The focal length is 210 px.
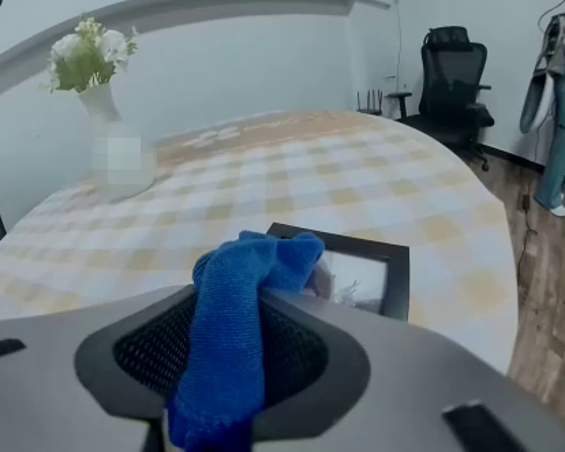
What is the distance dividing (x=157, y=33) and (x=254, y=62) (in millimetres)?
664

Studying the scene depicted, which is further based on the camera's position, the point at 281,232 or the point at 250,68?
the point at 250,68

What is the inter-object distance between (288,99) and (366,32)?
3.843 ft

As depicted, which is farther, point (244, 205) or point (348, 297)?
point (244, 205)

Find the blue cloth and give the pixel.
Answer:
[235,305]

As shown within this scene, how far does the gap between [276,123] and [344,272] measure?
19.87 inches

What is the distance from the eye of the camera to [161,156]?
0.458 metres

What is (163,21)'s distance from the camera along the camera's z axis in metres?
0.668

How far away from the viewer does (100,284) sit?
5.98 inches

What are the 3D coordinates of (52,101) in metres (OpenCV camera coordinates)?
(-1.174, -0.615, 0.512)

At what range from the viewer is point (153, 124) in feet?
3.127

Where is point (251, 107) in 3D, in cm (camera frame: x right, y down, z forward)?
(-18.6, -82.5, 127.2)

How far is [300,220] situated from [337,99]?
1.944m

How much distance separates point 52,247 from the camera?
0.192 m

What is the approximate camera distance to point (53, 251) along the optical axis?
0.607 ft

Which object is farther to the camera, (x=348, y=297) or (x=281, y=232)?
(x=281, y=232)

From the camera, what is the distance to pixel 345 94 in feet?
5.684

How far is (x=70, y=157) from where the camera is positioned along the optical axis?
2.336ft
